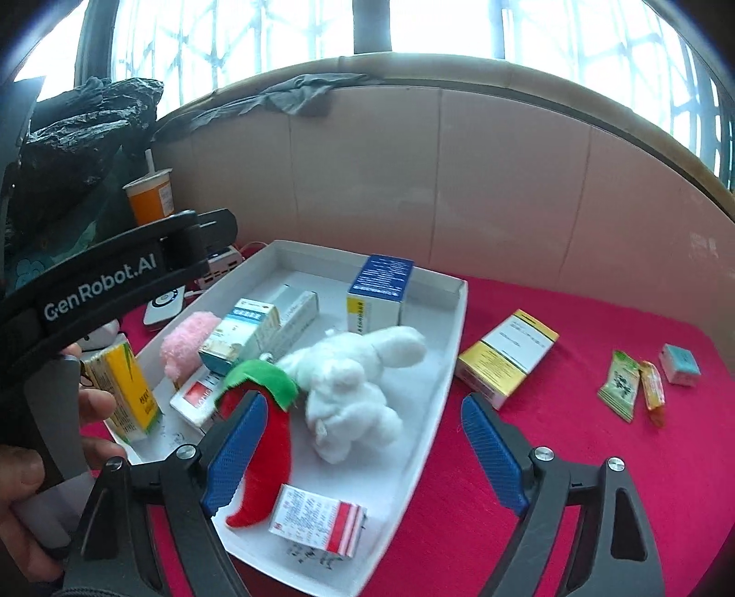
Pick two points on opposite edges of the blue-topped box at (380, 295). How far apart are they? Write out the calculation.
Real size ≈ 4.9 cm
Edges: (349, 288), (402, 301)
Size in the image = √((402 - 349)² + (301 - 288)²) = 55 px
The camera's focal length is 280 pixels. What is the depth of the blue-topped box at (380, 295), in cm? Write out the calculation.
Distance from the camera = focal length · real size / size in the image = 280 · 4.9 / 55 = 24.9 cm
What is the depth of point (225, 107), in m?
0.30
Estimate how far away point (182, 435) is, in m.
0.19
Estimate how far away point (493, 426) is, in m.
0.08
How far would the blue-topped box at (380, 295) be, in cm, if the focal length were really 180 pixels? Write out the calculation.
Distance from the camera = focal length · real size / size in the image = 180 · 4.9 / 55 = 16.0 cm
